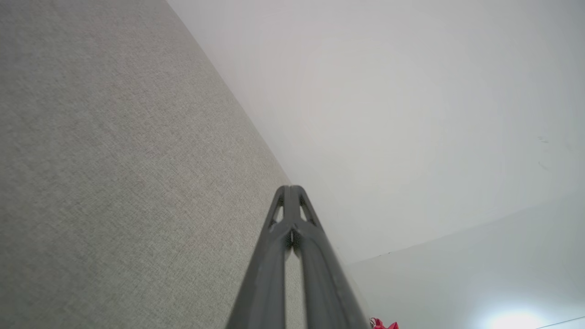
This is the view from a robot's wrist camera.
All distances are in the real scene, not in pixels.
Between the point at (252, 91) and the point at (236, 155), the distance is 33 cm.
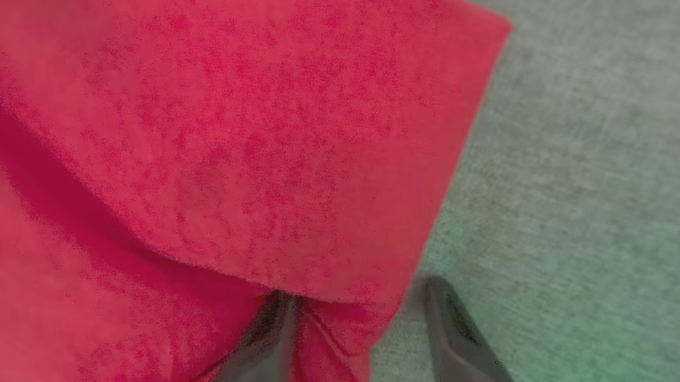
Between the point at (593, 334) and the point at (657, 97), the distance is 5 cm.
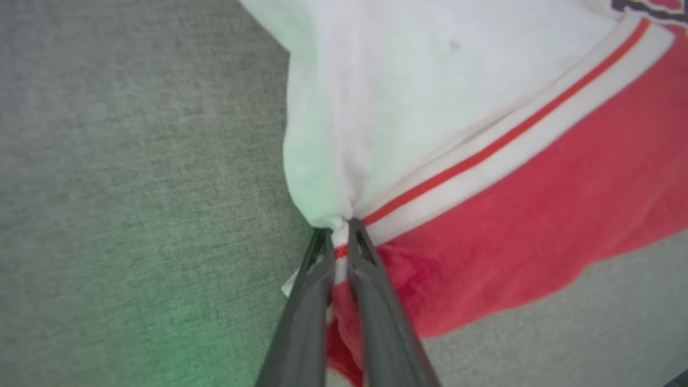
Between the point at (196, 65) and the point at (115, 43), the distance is 3 cm.
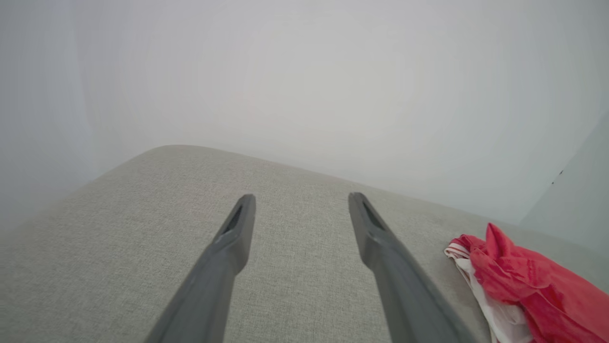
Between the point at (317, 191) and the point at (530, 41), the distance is 60 cm.
